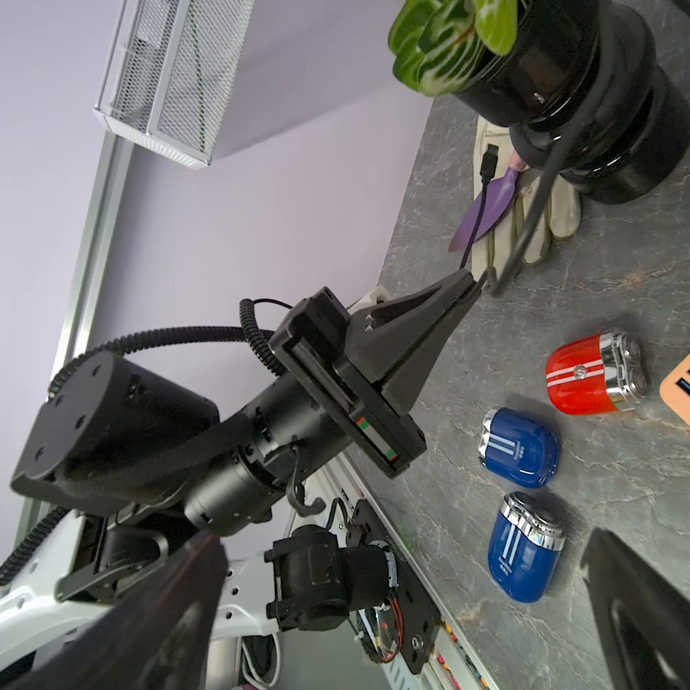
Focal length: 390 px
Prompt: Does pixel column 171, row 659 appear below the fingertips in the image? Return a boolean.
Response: True

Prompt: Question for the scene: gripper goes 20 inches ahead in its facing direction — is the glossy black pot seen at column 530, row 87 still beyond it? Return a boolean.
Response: False

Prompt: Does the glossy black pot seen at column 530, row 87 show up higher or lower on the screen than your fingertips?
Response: Higher

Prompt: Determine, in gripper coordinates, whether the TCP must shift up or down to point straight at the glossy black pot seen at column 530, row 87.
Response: Up

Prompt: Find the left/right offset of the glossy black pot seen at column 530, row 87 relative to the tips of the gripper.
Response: Right 7.5 centimeters

